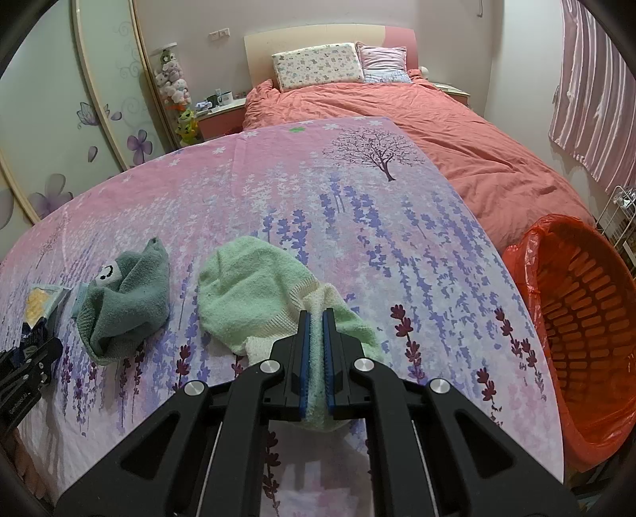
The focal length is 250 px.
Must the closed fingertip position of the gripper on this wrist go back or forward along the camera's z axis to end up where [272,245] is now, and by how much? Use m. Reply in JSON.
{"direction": "forward", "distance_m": 0.029}

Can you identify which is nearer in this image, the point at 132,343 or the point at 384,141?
the point at 132,343

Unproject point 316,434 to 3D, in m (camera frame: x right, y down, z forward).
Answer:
(-0.001, 0.082, 0.093)

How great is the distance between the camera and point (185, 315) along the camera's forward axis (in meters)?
0.14

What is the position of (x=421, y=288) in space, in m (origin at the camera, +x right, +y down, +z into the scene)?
(0.063, 0.018, 0.139)

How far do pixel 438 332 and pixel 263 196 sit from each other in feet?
0.57

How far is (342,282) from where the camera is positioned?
14.7 cm

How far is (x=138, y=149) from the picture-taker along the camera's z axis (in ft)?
4.24

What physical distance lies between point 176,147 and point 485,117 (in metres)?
3.39

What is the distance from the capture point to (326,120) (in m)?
0.32

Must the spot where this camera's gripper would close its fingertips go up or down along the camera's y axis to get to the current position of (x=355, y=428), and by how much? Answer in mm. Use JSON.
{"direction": "down", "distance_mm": 43}

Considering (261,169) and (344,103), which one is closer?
(261,169)

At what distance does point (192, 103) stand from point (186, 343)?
2250 millimetres

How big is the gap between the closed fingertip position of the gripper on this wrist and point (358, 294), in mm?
30

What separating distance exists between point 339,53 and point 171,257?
2.01 meters

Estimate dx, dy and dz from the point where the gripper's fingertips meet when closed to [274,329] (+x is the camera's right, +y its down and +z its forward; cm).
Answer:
(-2.5, 0.2, -0.3)

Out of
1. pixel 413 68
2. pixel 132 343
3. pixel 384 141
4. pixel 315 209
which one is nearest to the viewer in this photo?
pixel 132 343

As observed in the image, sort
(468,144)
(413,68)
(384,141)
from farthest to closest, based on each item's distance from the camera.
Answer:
(413,68)
(468,144)
(384,141)

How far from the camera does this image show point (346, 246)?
0.17 meters

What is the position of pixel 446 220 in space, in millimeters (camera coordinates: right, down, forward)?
(102, -30, 174)

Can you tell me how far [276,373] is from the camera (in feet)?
0.24

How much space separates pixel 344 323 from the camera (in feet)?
0.41

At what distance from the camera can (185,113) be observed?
152.2 cm

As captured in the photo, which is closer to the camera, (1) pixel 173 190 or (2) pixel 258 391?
(2) pixel 258 391

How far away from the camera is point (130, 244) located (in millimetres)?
193

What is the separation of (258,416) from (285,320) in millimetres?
75

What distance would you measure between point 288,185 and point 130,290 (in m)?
0.16
